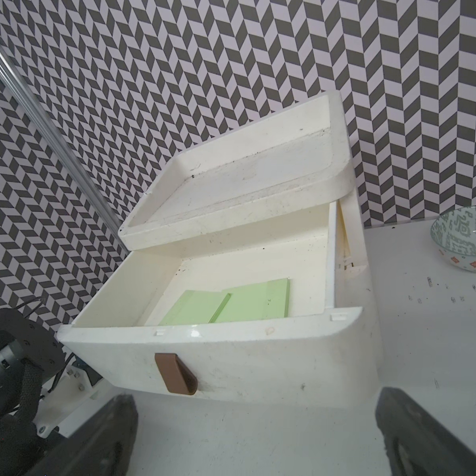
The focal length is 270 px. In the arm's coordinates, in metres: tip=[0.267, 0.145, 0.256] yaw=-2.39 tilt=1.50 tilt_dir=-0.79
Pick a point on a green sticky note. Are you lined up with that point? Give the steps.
Green sticky note: at (197, 308)
Where the gripper would land if lowered vertically: below the image
Error right in the image ≈ -0.085 m
Error up in the image ≈ 0.162 m
Image right, in the arm's axes = (cos(yaw), sin(yaw)) = (cos(-2.39), sin(-2.39)) = (-0.731, -0.683)
Image up, in the arm's axes = (-sin(yaw), cos(yaw)) = (0.683, -0.731)
Move = error right * image right + error up * image up = -0.085 * (-0.731, -0.683) + 0.162 * (0.683, -0.731) = (0.173, -0.060) m
New position = tip + move = (0.267, 0.145) + (0.173, -0.060) = (0.440, 0.085) m
Length of the move = sqrt(0.173^2 + (-0.060)^2) = 0.183 m
Lined up (within 0.02 m)? 0.183 >= 0.02, so no
